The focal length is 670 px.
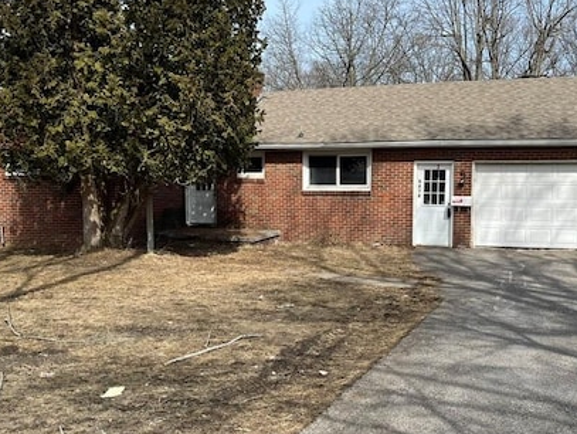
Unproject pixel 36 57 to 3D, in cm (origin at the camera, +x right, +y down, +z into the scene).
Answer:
(-397, -251, 1050)

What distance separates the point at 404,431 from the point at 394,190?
11153 mm

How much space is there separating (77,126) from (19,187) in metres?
5.68

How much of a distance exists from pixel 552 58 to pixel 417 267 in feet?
78.0

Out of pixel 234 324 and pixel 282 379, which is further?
pixel 234 324

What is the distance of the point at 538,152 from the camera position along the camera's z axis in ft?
45.5

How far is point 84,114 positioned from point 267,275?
376 centimetres

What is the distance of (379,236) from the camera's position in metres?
15.1

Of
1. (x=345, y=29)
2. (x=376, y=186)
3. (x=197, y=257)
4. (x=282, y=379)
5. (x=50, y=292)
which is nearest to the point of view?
(x=282, y=379)

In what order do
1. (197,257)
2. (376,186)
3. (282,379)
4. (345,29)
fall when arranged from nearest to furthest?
(282,379) → (197,257) → (376,186) → (345,29)

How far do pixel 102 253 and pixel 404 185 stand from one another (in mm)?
6638

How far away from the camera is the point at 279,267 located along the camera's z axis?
11.5 meters

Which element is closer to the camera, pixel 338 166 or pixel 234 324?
pixel 234 324

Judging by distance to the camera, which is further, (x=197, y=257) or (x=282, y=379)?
(x=197, y=257)

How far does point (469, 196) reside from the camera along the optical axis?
14.4 meters

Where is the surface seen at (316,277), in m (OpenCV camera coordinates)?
(0.44, 0.93, 10.39)

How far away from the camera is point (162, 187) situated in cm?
1663

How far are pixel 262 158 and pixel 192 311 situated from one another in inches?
339

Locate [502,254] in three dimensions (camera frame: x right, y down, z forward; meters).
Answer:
(4.21, 0.74, 13.25)

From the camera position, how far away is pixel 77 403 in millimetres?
4577

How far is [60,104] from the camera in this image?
1041cm

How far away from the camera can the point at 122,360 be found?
223 inches

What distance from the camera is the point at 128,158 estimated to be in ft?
34.6
